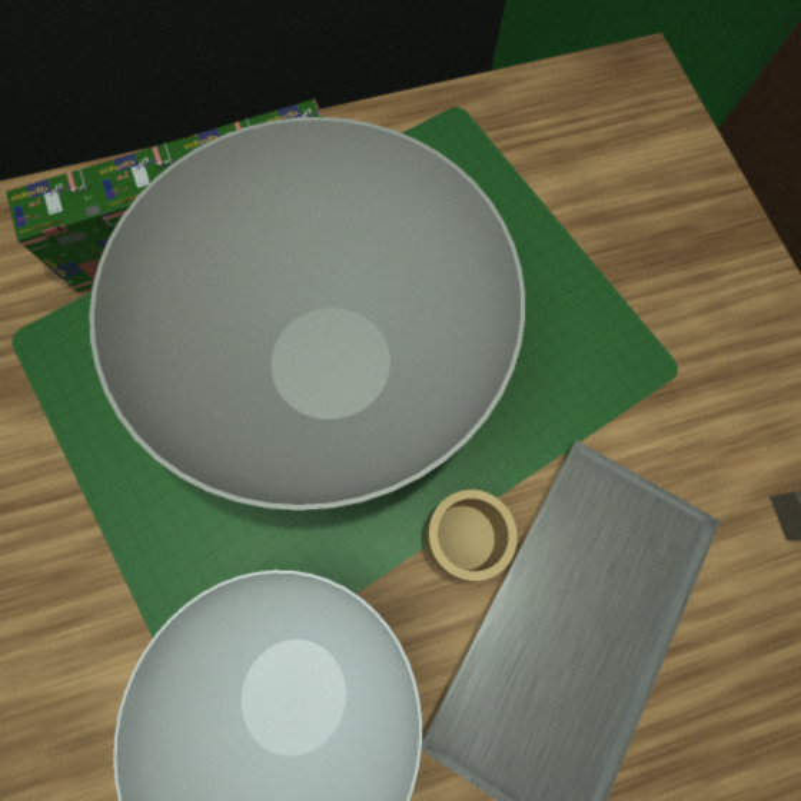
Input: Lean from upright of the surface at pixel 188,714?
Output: 34°
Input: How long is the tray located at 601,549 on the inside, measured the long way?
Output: 19.0 centimeters
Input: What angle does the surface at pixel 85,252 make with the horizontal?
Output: 90°
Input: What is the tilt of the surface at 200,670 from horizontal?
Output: 56°
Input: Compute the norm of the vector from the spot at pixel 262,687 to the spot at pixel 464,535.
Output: 14.1 centimeters
